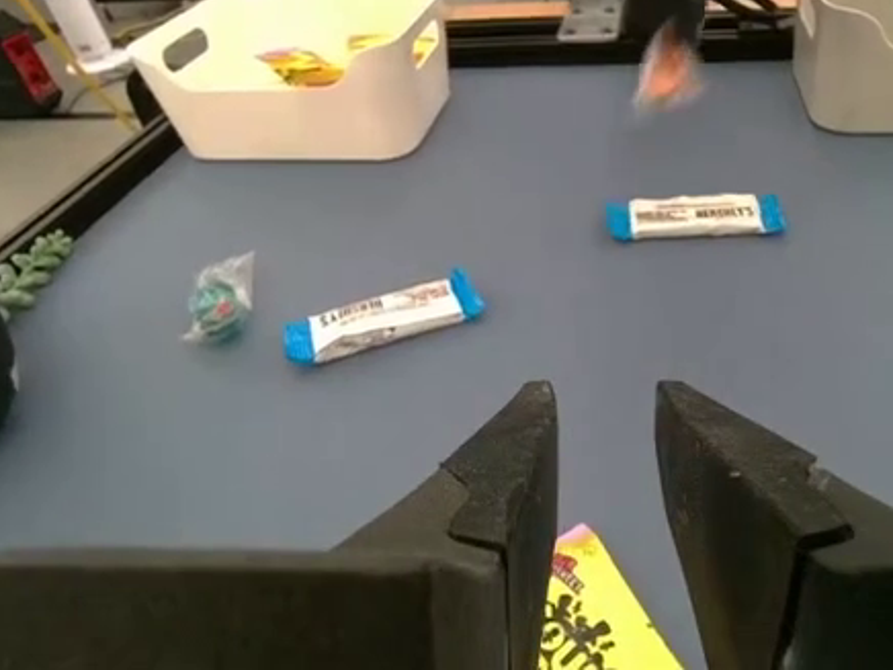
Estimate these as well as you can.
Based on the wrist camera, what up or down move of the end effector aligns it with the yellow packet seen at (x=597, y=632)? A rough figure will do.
11 cm down
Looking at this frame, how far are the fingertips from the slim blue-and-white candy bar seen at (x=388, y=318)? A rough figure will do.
Around 22 cm
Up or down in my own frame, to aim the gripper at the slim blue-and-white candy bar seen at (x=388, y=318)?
Down
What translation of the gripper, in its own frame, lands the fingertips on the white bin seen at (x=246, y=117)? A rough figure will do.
21 cm to the left, 2 cm up, 36 cm forward
